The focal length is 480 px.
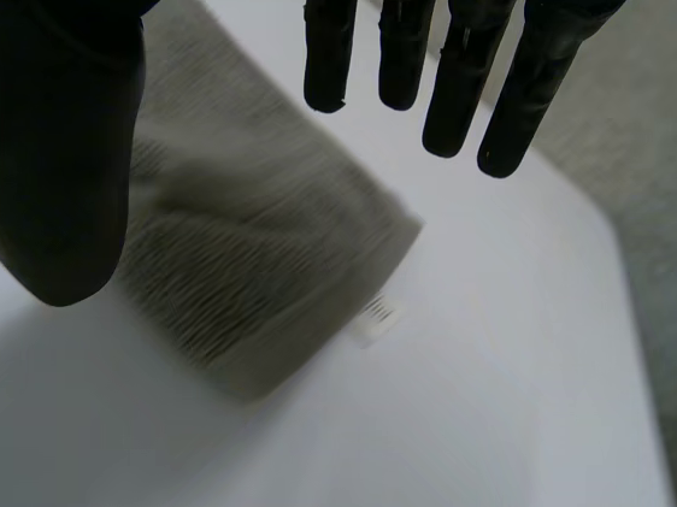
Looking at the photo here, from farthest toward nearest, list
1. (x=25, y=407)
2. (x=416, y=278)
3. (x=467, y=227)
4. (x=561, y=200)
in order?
(x=561, y=200) → (x=467, y=227) → (x=416, y=278) → (x=25, y=407)

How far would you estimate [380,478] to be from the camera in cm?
20.4

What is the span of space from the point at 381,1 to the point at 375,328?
52.6 cm

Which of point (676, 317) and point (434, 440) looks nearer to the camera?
point (434, 440)

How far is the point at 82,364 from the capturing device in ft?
0.523

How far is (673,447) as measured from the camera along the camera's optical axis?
0.827 meters

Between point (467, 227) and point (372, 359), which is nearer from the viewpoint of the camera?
point (372, 359)

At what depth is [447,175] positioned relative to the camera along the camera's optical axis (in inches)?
16.72

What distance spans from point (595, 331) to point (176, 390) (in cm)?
37.8

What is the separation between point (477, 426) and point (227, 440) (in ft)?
0.479

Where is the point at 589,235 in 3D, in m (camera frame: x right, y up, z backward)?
(0.296, 0.021, -0.571)

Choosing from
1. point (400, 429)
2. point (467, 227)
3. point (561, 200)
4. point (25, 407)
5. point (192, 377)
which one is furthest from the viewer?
point (561, 200)

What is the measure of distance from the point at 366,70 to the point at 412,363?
329mm

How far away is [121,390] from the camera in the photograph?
0.162 meters

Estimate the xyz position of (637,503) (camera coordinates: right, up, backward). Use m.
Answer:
(0.196, -0.164, -0.318)

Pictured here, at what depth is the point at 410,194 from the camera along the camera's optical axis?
0.361 m

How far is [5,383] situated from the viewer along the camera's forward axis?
0.143 metres

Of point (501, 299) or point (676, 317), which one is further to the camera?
point (676, 317)

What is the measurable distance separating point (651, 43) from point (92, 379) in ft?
2.157

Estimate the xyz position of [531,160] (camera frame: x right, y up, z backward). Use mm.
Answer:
(246, 118, -612)

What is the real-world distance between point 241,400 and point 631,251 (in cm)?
67.5

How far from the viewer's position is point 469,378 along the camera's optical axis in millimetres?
279

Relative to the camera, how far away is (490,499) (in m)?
0.237
